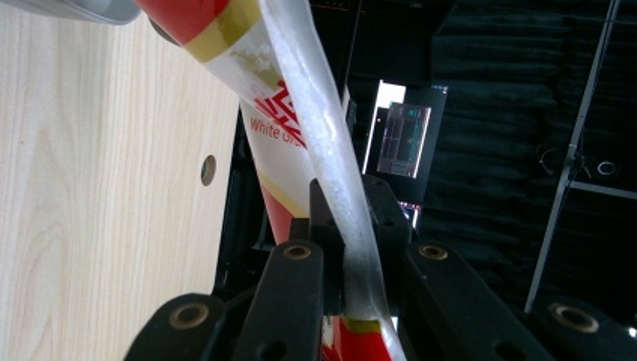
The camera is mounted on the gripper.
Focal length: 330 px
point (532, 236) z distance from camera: 198.0 centimetres
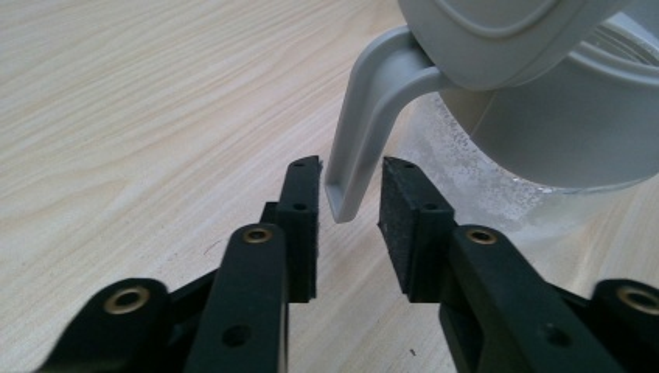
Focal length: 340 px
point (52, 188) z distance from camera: 16.0 centimetres
